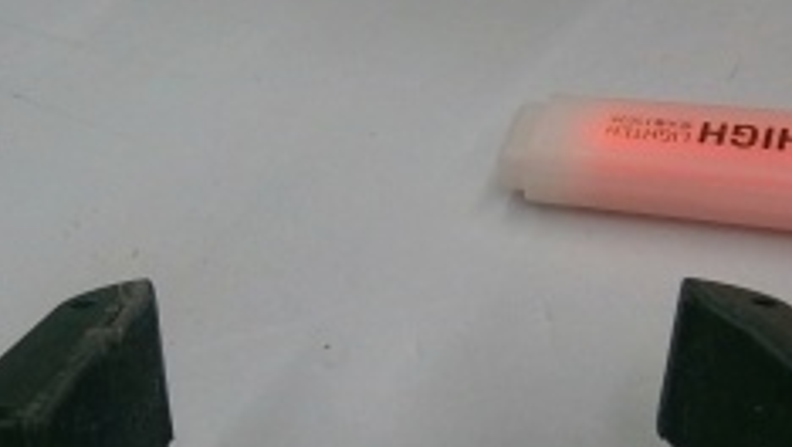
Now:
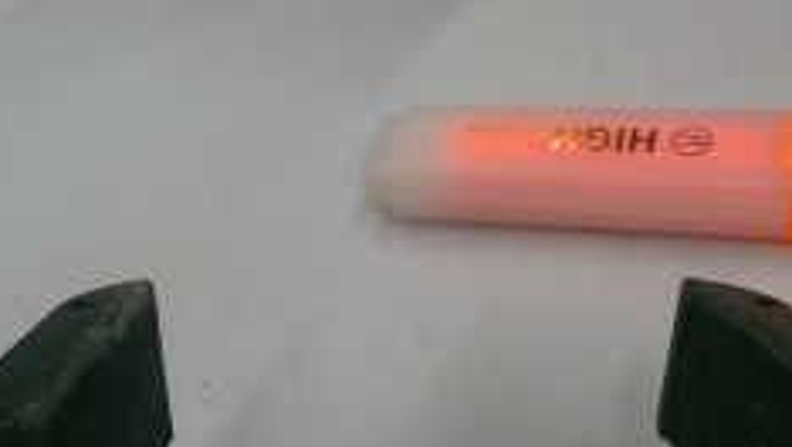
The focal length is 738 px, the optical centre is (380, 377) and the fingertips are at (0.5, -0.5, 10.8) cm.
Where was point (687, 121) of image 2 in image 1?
out of view
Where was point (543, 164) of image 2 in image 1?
[686, 158]
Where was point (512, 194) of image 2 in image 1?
[652, 185]
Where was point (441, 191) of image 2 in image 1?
[577, 179]
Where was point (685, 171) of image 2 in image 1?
out of view
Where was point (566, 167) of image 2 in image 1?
[711, 162]
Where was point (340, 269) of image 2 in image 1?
[466, 248]
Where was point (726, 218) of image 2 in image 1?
out of view
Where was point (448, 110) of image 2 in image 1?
[590, 100]
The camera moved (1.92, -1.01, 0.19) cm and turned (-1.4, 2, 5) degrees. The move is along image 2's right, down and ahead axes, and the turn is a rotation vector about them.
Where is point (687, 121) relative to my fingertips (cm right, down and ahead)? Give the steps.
Same point in image 1: out of view, so can't triangulate
Depth ~ 13.6 cm
Right of the camera = (x - centre x) * depth / focal length = (687 - 380) * 13.6 / 738 = 5.7 cm
Down from the camera = (y - centre y) * depth / focal length = (121 - 377) * 13.6 / 738 = -4.7 cm
Offset = (right, down, depth) - fingertips = (5.7, -4.7, 13.6) - (0.5, -0.5, 10.8) = (5.2, -4.2, 2.8) cm
Between the fingers? no
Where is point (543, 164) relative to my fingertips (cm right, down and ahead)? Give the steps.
Same point in image 1: (686, 158)
Lens distortion: small
Corrected for the turn = (686, 158) rotated by (1.4, -2, -5) degrees = (638, 117)
Shift in x = 638 - 543 = 95 px
Pixels from centre = 638 - 380 = 258 px
Depth = (focal length * move right - pixels from centre * move ahead) / shift = (738 * 1.92 - 258 * 0.19) / 95 = (1416.96 - 49.02) / 95 = 1367.94 / 95 = 14.4 cm
Right of the camera = (x - centre x) * depth / focal length = (543 - 380) * 14.4 / 738 = 3.2 cm
Down from the camera = (y - centre y) * depth / focal length = (164 - 377) * 14.4 / 738 = -4.2 cm
Offset = (right, down, depth) - fingertips = (3.2, -4.2, 14.4) - (0.5, -0.5, 10.8) = (2.7, -3.7, 3.6) cm
Between the fingers? no
